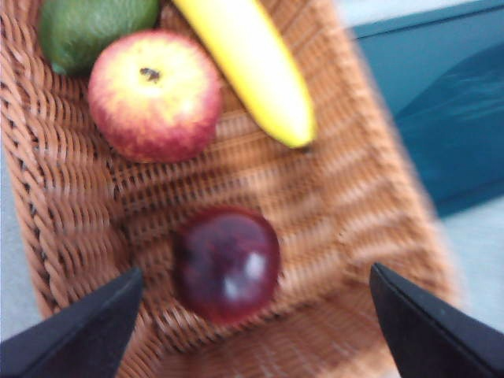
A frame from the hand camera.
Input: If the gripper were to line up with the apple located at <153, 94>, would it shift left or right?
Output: left
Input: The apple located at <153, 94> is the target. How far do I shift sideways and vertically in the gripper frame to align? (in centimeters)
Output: left by 5.1 centimeters, then up by 5.3 centimeters
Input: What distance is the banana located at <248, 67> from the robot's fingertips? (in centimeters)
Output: 13.8 centimeters
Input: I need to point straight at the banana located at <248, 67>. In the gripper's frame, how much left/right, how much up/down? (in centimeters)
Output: left by 0.7 centimeters, then up by 6.4 centimeters
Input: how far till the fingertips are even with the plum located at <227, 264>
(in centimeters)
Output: 4.2 centimeters
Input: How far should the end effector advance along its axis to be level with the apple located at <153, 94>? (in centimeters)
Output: 7.4 centimeters
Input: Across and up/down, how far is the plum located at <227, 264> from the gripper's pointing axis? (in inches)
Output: left by 0.6 inches, then down by 0.9 inches
